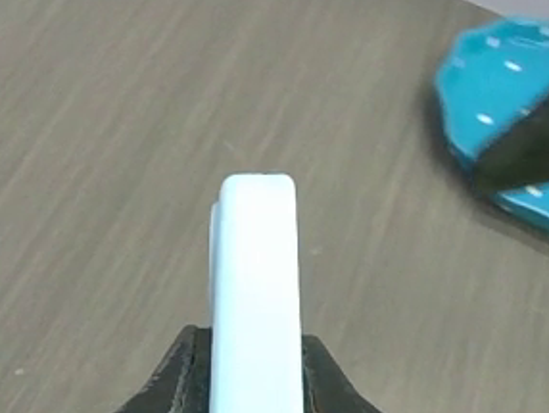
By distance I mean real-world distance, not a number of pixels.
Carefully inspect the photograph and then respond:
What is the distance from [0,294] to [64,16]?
0.221 metres

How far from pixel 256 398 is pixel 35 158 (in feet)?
1.310

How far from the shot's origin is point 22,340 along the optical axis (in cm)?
39.3

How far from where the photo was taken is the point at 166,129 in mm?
491

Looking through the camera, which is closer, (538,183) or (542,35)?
(538,183)

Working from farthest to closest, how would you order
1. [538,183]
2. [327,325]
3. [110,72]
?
[110,72]
[327,325]
[538,183]

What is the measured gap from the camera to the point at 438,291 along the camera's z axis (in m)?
0.455

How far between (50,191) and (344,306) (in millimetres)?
187

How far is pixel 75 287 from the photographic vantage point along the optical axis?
41.6 centimetres

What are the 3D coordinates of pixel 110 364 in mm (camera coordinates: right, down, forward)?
(-87, 83, 394)

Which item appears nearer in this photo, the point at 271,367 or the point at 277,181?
the point at 271,367

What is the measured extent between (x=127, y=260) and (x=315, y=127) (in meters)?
0.162

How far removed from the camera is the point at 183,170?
475mm

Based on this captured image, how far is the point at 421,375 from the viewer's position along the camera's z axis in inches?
16.57

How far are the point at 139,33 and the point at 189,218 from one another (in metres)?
0.157

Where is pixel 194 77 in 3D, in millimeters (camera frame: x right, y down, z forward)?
(-54, -87, 521)

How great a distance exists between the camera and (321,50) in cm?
55.7

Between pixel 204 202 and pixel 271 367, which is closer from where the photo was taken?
pixel 271 367

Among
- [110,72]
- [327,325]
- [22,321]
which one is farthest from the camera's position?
[110,72]

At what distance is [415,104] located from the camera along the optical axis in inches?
21.33

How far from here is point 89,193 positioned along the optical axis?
0.454 m

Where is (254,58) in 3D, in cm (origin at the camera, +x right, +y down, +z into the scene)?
(-1.4, -10.4, 54.1)

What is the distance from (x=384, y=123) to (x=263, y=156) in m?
0.093
